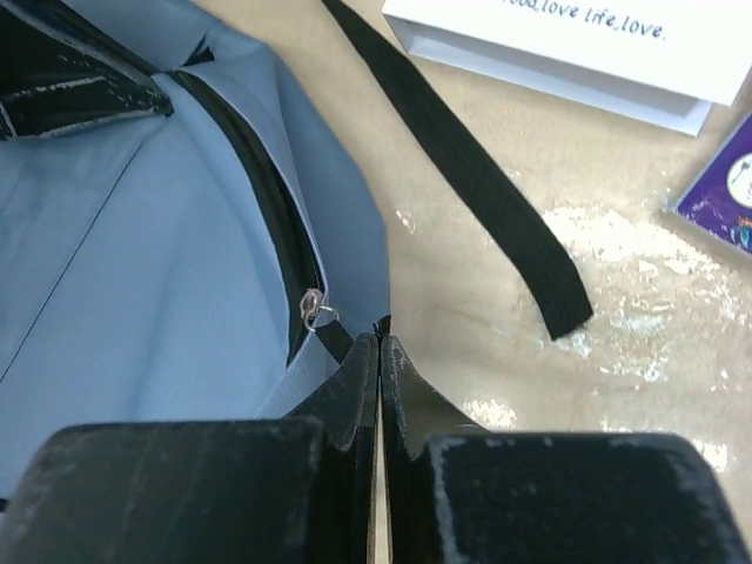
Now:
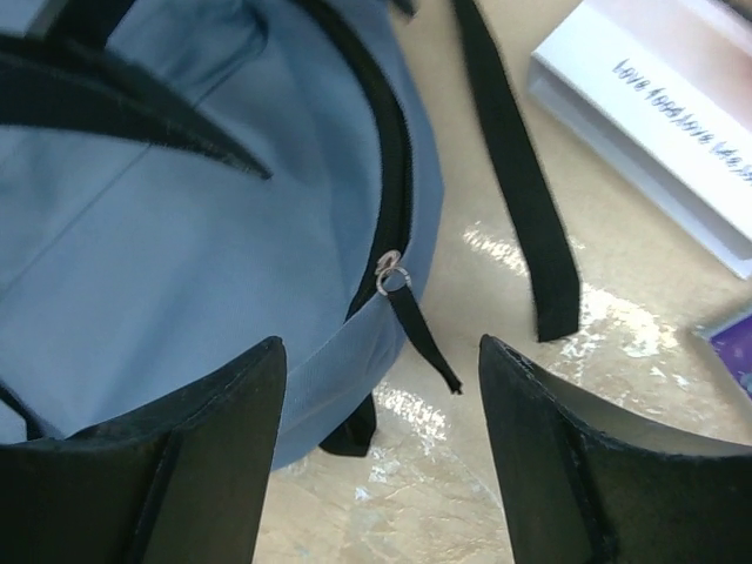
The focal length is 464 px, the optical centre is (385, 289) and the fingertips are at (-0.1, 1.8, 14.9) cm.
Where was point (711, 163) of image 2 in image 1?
[593, 33]
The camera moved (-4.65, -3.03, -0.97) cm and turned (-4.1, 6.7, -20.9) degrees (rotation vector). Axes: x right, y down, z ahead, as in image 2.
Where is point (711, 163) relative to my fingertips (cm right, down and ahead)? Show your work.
Match in image 1: (593, 33)
Lens distortion: small
Without the rotation = (593, 33) rotated by (4.1, -6.7, 20.9) degrees = (618, 86)
Parallax in x = 618 - 711 = -93 px
Pixels from centre = 618 - 385 = 233 px
Depth = (focal length * move right - pixels from centre * move ahead) / parallax = (464 * (-4.65) - 233 * (-0.97)) / (-93) = (-2157.6 - (-226.01)) / (-93) = -1931.59 / (-93) = 20.8 cm
Right of the camera ~ 14.9 cm
Down from the camera ~ -5.7 cm
Offset = (right, down, depth) - fingertips = (14.9, -5.7, 20.8) - (-0.1, 1.8, 14.9) = (15.0, -7.5, 5.9) cm
Would closing now pinch that exact spot? no
